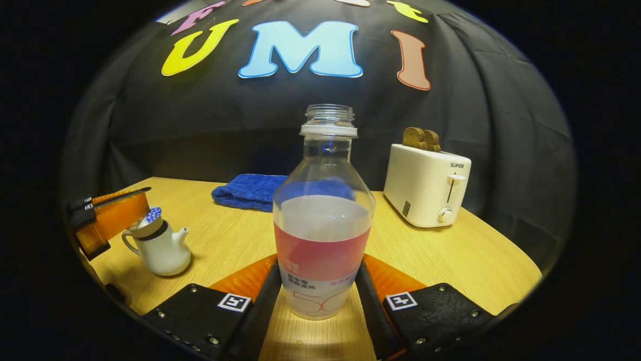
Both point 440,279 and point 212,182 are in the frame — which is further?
point 212,182

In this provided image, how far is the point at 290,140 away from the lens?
0.460m

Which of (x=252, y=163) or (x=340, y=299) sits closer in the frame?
(x=340, y=299)

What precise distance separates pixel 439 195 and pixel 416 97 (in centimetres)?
40.3

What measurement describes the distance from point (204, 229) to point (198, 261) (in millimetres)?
92

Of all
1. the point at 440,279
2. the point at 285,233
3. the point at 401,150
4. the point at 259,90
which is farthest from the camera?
the point at 259,90

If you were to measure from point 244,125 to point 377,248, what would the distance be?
0.468 meters

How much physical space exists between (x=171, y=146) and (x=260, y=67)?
42.9 centimetres

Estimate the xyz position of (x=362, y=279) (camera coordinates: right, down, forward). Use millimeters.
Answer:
(29, 78, 99)

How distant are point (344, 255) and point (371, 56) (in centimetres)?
60.3

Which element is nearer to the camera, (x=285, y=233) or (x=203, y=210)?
(x=285, y=233)

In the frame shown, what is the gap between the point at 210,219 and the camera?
0.917ft

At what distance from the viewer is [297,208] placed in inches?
3.13

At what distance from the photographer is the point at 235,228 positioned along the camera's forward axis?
0.266 metres

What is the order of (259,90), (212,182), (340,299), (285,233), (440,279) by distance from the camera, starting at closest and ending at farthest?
(285,233) < (340,299) < (440,279) < (259,90) < (212,182)

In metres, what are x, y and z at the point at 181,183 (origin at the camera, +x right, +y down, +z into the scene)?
(-0.483, 0.012, 0.454)

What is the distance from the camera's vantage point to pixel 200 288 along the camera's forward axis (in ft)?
0.192

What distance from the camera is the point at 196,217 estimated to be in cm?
27.6

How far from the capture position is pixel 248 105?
413mm

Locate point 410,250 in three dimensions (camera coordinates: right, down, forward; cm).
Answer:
(14.5, 12.7, 22.6)

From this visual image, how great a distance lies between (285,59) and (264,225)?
0.497 m

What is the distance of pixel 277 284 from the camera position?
0.103m

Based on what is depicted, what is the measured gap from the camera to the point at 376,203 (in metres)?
0.420
